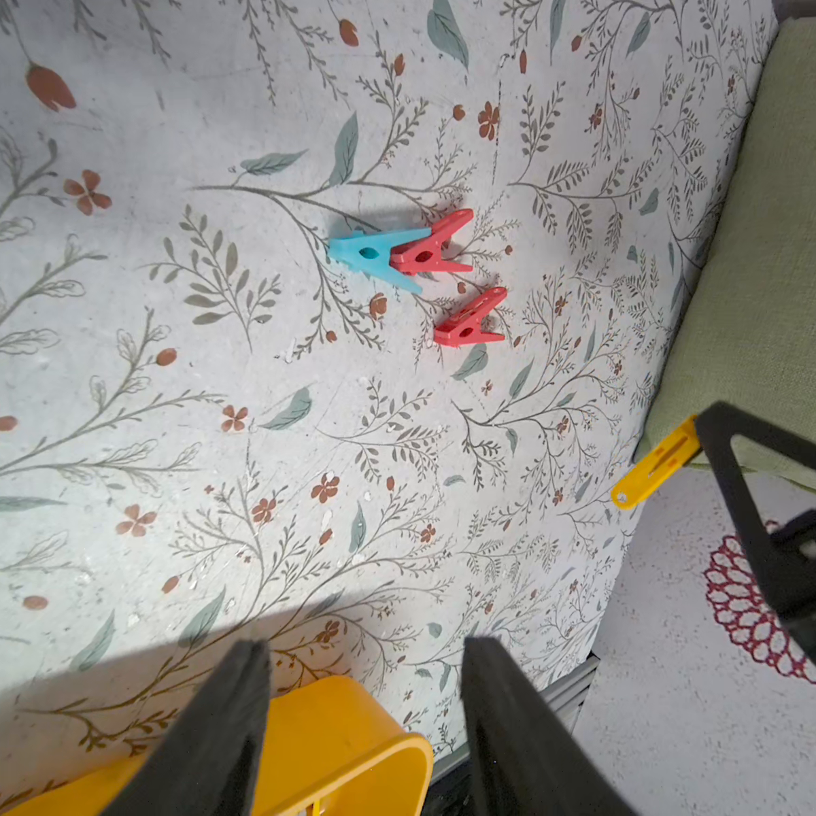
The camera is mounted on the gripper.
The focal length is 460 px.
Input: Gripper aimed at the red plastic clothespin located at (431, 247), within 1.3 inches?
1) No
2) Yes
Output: 1)
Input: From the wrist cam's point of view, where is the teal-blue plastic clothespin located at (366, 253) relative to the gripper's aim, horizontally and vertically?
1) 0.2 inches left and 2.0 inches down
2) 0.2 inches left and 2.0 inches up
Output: 2)
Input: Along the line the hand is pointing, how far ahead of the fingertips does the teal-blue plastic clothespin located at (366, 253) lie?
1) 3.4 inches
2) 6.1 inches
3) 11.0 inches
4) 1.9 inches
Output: 2)
